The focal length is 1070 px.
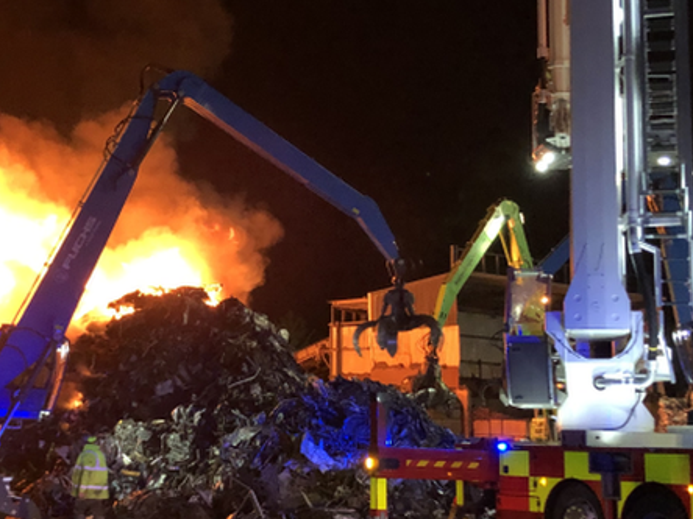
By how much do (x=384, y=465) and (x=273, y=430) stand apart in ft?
15.9

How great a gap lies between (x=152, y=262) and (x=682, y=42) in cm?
1933

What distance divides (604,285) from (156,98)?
752 cm

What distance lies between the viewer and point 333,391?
1824 cm

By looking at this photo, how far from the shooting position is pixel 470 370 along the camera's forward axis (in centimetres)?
3956

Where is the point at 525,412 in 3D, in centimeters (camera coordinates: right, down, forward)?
(530, 460, 3355)

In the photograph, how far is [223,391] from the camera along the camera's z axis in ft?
60.5

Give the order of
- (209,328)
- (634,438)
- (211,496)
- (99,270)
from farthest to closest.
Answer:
(99,270) > (209,328) > (211,496) > (634,438)

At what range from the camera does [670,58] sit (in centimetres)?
1230

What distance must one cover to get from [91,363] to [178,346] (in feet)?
8.44

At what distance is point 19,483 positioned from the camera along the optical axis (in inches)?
768

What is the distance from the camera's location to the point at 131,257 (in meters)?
29.2

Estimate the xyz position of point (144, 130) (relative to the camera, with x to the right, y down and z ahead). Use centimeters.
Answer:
(-305, -196, 1594)

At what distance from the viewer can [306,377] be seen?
19350mm

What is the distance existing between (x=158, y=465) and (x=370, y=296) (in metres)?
25.4

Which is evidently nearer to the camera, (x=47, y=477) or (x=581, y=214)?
(x=581, y=214)

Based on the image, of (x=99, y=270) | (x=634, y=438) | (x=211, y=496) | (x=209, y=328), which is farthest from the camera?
(x=99, y=270)

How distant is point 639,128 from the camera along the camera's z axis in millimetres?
12248

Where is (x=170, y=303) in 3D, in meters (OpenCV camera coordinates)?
(-3.49, 0.88, 21.15)

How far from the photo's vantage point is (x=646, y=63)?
484 inches

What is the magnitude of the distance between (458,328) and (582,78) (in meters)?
27.7

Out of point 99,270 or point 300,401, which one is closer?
point 300,401

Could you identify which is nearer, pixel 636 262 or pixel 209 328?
pixel 636 262
